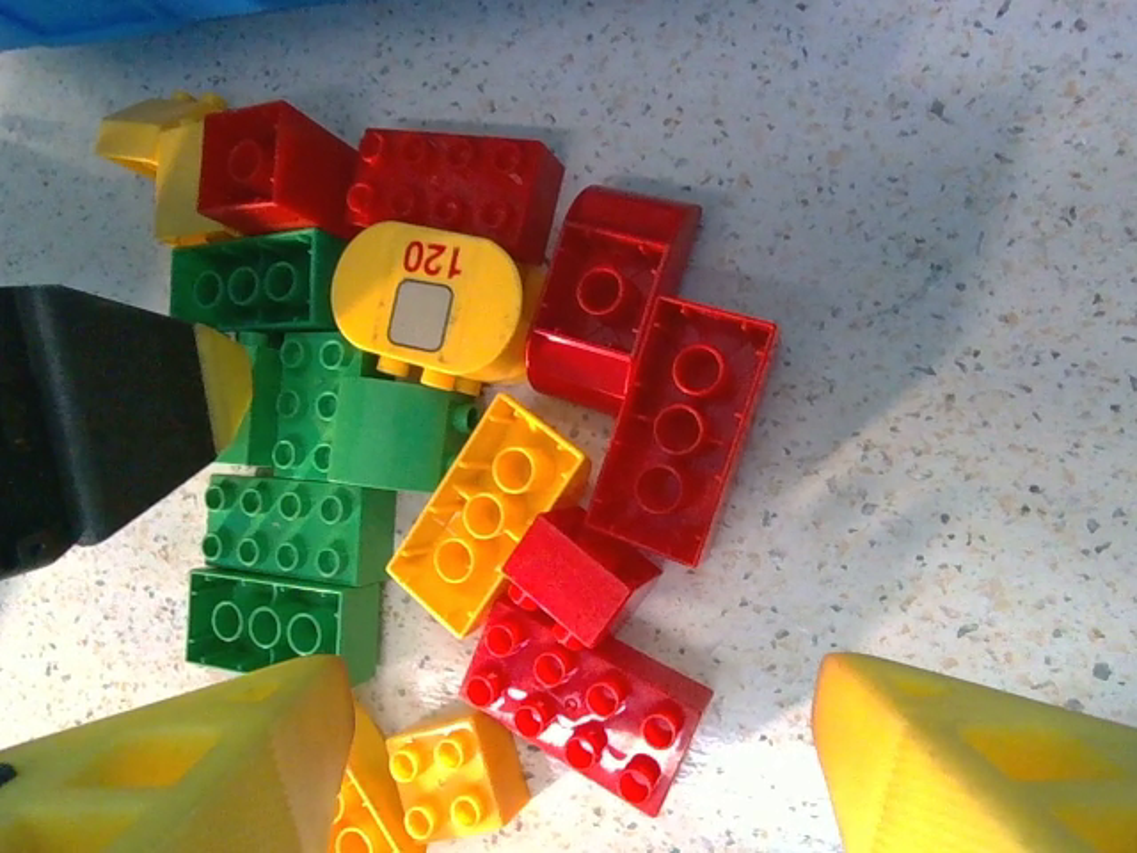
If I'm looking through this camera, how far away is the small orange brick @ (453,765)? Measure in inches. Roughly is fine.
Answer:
Somewhere near 8 in.
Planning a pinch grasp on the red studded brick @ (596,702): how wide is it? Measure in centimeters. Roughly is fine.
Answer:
About 4 cm, judging by the image.
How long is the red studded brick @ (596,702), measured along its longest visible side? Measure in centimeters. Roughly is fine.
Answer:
It's 6 cm long.
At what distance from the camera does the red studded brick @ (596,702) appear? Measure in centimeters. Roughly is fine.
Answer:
18 cm from the camera.
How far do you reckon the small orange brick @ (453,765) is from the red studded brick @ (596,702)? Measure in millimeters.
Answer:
roughly 48 mm
